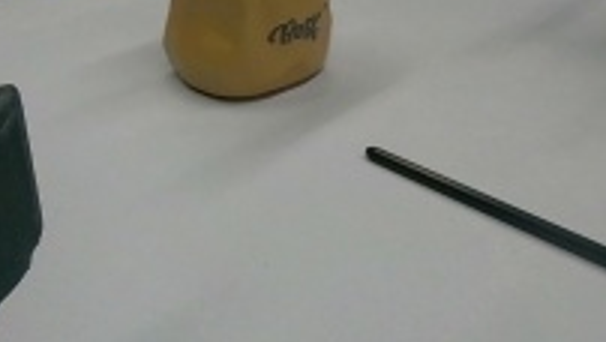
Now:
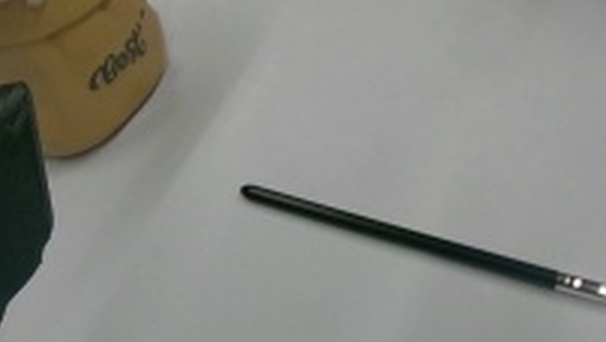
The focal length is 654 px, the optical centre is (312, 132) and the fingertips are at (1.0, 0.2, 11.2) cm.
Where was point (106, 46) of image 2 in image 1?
[292, 12]
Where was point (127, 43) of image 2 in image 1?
[307, 20]
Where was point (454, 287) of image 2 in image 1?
[547, 258]
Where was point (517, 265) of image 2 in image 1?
out of view
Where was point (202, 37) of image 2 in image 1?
[357, 62]
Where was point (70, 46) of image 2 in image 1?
out of view
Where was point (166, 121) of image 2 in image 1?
[310, 101]
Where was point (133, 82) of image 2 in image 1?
[298, 58]
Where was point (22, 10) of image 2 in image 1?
out of view
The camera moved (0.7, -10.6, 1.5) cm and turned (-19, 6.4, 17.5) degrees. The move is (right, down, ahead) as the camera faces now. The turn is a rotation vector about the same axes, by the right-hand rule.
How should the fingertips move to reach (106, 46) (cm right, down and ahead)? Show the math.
Same point in image 1: (292, 12)
Lens distortion: small
Corrected for the turn = (292, 12) rotated by (19, -6.4, -17.5) degrees = (135, -210)
Parallax in y = -210 - 46 = -256 px
Pixels from centre = -210 - 132 = -342 px
Depth = (focal length · move down - pixels from centre · move ahead) / parallax = (654 · (-10.6) - (-342) · 1.5) / (-256) = (-6932.4 - (-513)) / (-256) = -6419.4 / (-256) = 25.1 cm
Right of the camera = (x - centre x) · depth / focal length = (106 - 312) · 25.1 / 654 = -7.9 cm
Down from the camera = (y - centre y) · depth / focal length = (46 - 132) · 25.1 / 654 = -3.3 cm
From the fingertips = (right, down, depth) - fingertips = (-7.9, -3.3, 25.1) - (1.0, 0.2, 11.2) = (-8.9, -3.5, 13.9) cm
Between the fingers? no
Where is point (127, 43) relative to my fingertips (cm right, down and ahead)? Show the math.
Same point in image 1: (307, 20)
Lens distortion: small
Corrected for the turn = (307, 20) rotated by (19, -6.4, -17.5) degrees = (155, -205)
Parallax in y = -205 - 43 = -248 px
Pixels from centre = -205 - 132 = -337 px
Depth = (focal length · move down - pixels from centre · move ahead) / parallax = (654 · (-10.6) - (-337) · 1.5) / (-248) = (-6932.4 - (-505.5)) / (-248) = -6426.9 / (-248) = 25.9 cm
Right of the camera = (x - centre x) · depth / focal length = (127 - 312) · 25.9 / 654 = -7.3 cm
Down from the camera = (y - centre y) · depth / focal length = (43 - 132) · 25.9 / 654 = -3.5 cm
From the fingertips = (right, down, depth) - fingertips = (-7.3, -3.5, 25.9) - (1.0, 0.2, 11.2) = (-8.3, -3.7, 14.7) cm
Between the fingers? no
